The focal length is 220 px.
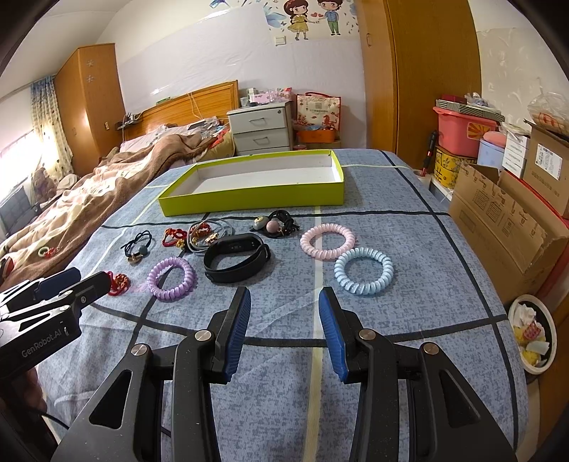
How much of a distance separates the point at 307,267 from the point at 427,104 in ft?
3.662

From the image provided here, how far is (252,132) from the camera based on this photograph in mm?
1336

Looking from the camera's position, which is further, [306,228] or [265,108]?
[265,108]

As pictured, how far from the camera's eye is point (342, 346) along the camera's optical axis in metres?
0.072

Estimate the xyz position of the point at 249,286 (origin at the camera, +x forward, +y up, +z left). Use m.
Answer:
(0.190, -0.042, 0.030)

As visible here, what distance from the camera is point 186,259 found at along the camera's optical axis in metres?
0.225

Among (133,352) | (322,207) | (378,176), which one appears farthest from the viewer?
(378,176)

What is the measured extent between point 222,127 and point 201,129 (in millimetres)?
162

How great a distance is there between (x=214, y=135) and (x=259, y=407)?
1617mm

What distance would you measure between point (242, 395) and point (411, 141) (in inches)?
47.36

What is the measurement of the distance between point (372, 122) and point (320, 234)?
1.502 metres

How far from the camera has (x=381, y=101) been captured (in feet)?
3.323

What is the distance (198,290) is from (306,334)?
0.352 ft

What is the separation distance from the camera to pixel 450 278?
15.6 centimetres

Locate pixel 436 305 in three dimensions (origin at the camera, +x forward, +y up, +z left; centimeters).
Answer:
(14.1, -5.4, -12.5)

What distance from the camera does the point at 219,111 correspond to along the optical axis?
1583 mm

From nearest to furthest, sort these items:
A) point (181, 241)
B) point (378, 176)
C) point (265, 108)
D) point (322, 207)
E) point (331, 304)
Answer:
point (331, 304) → point (181, 241) → point (322, 207) → point (378, 176) → point (265, 108)

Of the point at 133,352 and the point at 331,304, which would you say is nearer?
the point at 133,352

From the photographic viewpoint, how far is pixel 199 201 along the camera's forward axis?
0.959 feet

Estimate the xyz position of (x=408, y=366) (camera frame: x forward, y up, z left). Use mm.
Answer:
(61, -47, -47)

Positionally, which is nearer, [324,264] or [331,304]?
[331,304]

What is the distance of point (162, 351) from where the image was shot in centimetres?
7.0

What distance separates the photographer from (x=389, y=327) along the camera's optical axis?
0.451 feet
